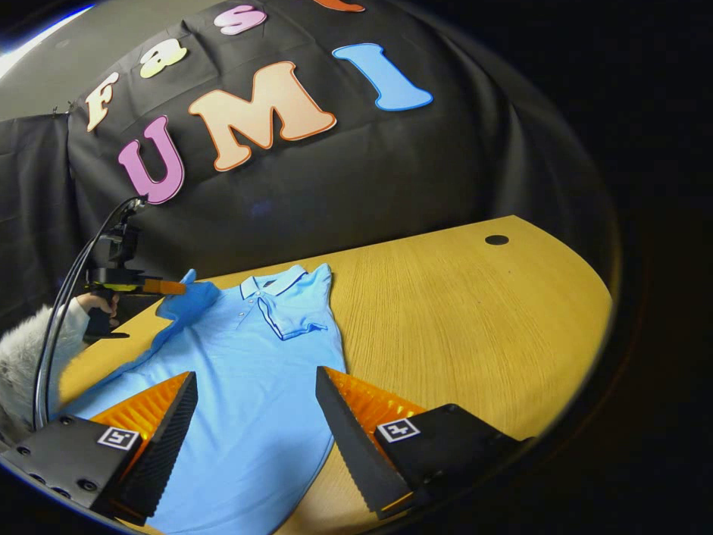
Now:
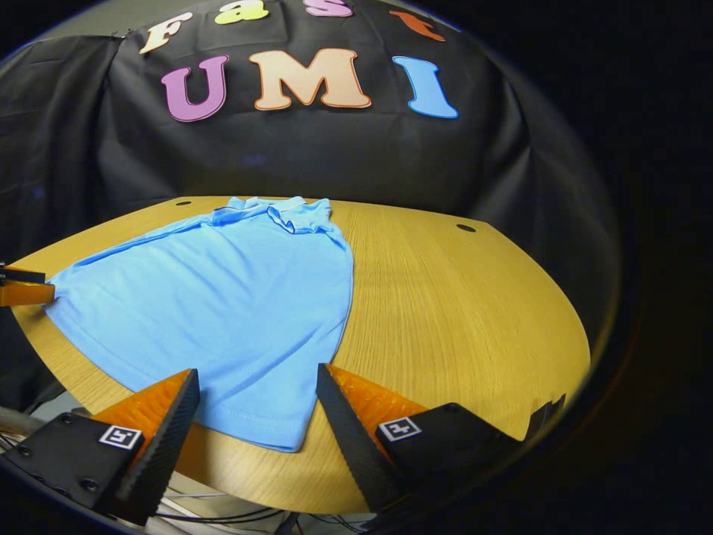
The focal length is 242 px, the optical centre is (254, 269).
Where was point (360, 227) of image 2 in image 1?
[371, 302]
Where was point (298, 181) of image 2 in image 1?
[298, 240]
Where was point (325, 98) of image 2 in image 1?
[284, 132]
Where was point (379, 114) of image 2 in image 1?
[350, 130]
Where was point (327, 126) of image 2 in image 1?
[302, 165]
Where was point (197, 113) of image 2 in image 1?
[165, 191]
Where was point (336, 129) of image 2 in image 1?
[313, 165]
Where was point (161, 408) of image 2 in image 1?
on the gripper
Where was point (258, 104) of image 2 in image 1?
[218, 164]
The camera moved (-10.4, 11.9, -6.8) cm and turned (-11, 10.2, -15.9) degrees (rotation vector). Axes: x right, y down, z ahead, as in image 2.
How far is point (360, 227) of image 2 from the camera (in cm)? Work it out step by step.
Same point in image 1: (371, 302)
Lens distortion: too large to triangulate
Depth ~ 43.2 cm
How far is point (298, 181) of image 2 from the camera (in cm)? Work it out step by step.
Same point in image 1: (298, 240)
Lens distortion: too large to triangulate
Depth ~ 71.3 cm
